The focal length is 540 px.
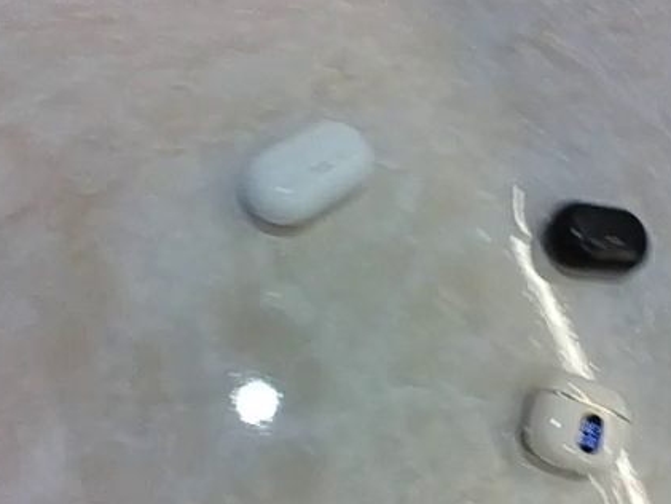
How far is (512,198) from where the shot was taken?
0.294 meters

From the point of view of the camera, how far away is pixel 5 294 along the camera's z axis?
0.221 m

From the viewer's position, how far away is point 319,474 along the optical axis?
214 mm

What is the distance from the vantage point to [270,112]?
0.944 ft

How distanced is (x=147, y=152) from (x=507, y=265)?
0.640 ft

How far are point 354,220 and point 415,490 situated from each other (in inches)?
5.16

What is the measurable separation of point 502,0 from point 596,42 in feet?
0.279

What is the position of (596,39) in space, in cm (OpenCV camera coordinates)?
(20.9, -17.8, 38.6)

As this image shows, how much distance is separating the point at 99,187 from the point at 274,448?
5.92 inches

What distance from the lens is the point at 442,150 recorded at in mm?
298

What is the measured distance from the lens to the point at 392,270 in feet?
0.857

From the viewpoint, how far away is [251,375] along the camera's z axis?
227mm

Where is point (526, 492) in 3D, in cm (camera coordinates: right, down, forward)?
(8.8, 11.2, 22.5)

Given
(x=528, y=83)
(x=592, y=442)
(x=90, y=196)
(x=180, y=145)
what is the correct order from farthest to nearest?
(x=528, y=83) > (x=180, y=145) > (x=90, y=196) > (x=592, y=442)

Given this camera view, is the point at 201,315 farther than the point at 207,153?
No

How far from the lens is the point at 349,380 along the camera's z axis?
23.4 cm

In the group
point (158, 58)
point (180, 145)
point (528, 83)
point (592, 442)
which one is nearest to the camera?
point (592, 442)

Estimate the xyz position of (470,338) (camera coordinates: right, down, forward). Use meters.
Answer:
(0.065, 0.042, 0.253)

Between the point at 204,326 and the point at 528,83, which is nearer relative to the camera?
the point at 204,326

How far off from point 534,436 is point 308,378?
0.108 m

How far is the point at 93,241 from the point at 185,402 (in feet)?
0.288

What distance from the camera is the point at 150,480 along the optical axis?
20.1cm

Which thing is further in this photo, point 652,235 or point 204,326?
point 652,235
